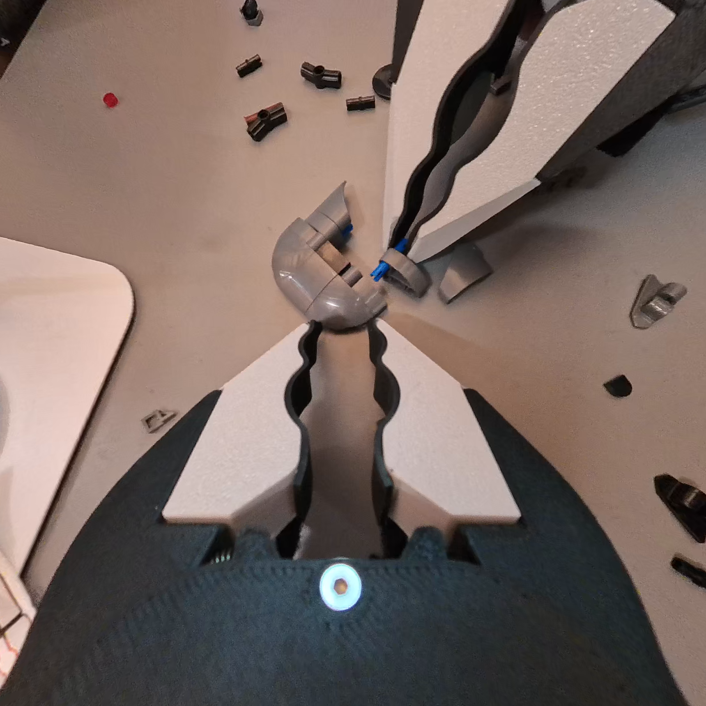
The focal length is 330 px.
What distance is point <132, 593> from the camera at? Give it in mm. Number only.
50

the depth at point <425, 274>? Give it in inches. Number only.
6.4

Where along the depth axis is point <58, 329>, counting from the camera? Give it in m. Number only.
0.173

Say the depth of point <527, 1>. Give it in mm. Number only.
101

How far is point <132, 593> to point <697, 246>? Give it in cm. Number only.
23.0

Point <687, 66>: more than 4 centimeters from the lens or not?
Yes

